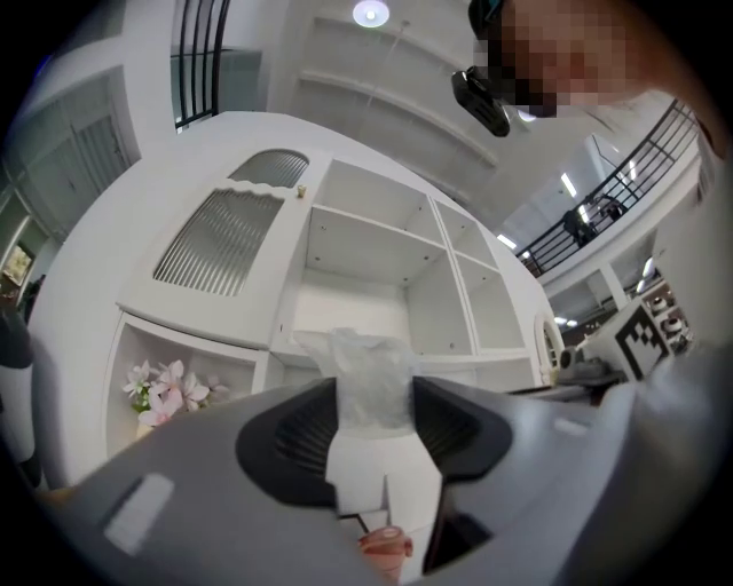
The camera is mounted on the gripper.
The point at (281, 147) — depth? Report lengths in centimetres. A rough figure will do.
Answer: 44
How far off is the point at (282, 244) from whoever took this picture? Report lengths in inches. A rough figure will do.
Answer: 11
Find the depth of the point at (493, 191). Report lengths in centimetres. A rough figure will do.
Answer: 401
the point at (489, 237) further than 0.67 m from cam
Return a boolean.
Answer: true
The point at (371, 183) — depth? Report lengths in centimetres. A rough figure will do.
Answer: 61
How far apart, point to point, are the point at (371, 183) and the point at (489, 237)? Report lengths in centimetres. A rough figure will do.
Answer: 143
